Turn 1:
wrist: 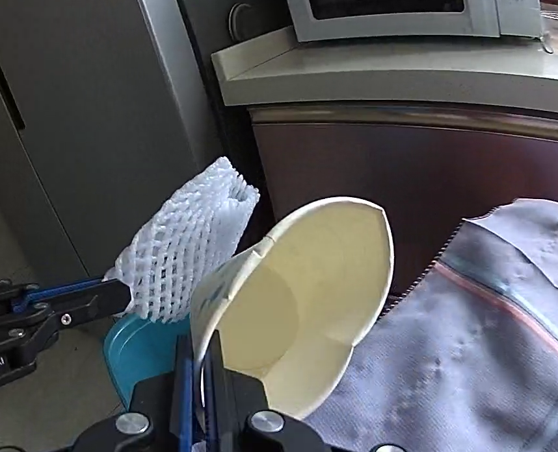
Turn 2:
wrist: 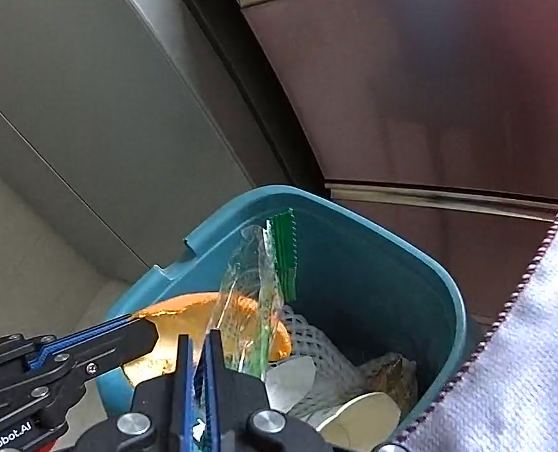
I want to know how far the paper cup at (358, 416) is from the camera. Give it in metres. about 0.226 meters
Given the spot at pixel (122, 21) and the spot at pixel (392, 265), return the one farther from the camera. the spot at pixel (122, 21)
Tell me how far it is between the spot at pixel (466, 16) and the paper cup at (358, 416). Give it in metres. about 0.364 meters
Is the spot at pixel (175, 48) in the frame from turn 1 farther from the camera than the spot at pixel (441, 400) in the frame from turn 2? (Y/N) Y
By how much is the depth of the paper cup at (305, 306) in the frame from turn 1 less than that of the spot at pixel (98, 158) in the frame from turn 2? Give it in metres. 0.490 meters
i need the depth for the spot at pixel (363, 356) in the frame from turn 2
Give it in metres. about 0.312 meters
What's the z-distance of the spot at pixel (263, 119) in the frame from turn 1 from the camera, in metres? about 0.591 meters
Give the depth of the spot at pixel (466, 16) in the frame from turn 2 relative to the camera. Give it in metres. about 0.326 meters
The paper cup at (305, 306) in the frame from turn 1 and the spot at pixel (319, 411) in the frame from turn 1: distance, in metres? about 0.069 meters
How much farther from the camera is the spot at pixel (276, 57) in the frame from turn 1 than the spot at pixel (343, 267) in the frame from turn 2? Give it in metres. 0.403 meters
